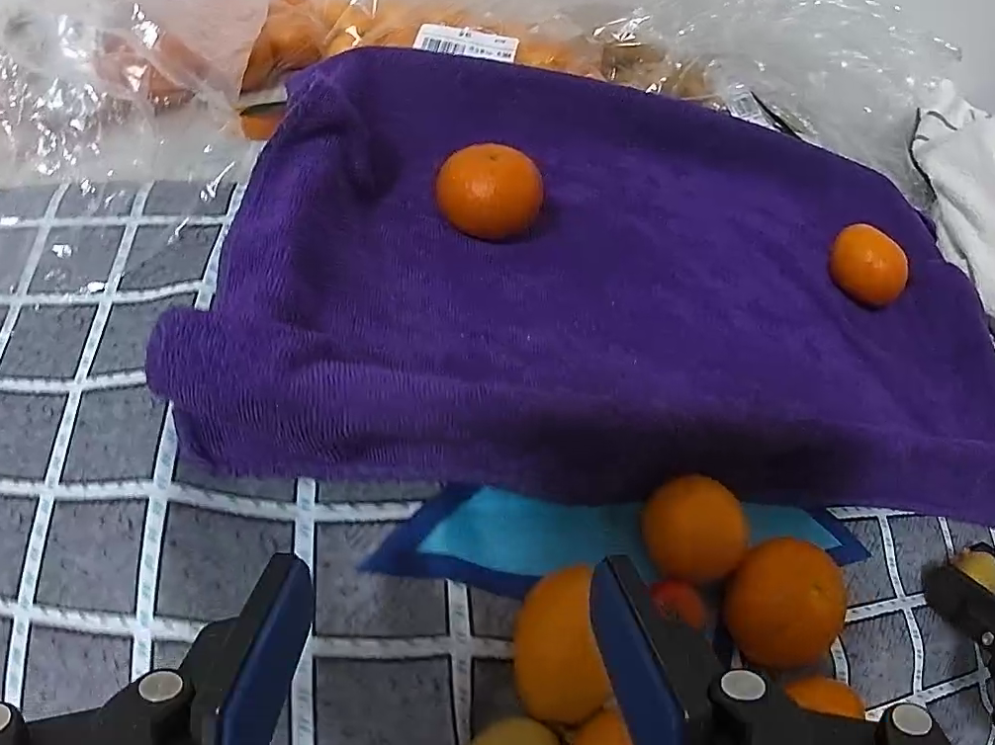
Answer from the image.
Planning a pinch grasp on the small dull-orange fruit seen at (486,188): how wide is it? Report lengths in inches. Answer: 1.6 inches
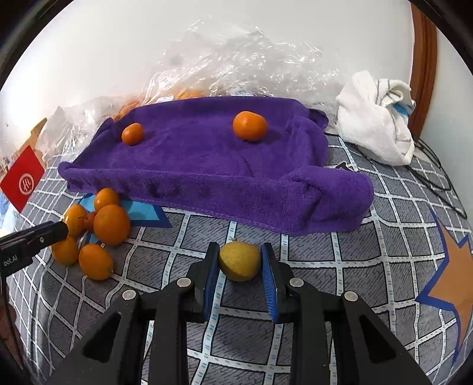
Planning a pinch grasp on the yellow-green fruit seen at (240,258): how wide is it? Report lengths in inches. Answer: 1.0 inches
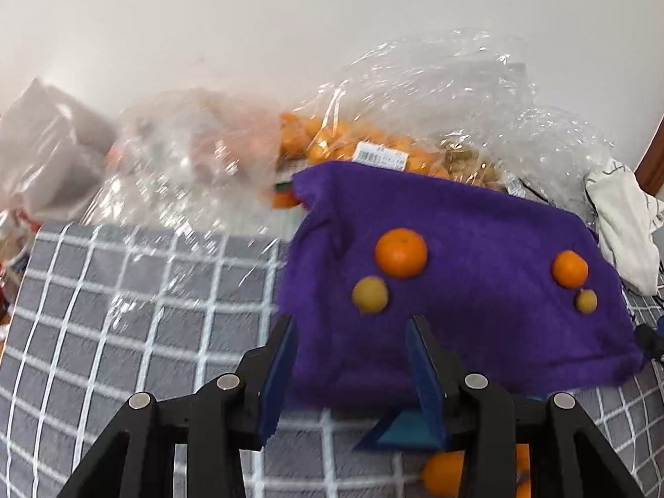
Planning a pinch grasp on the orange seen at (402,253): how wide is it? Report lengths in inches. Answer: 1.6 inches
